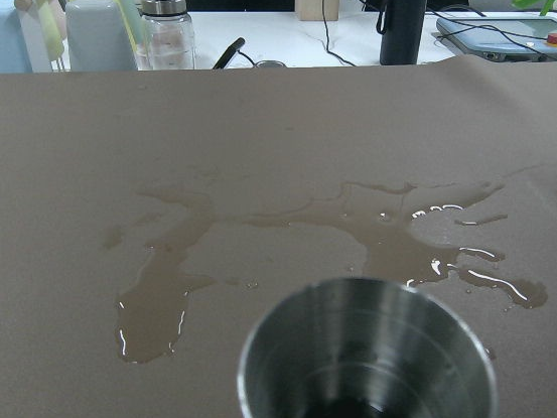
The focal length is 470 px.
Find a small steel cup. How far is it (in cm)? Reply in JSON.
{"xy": [367, 358], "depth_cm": 11.3}
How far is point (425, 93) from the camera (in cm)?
50.5
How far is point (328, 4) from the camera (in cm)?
110.3
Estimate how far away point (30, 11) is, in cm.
49.5
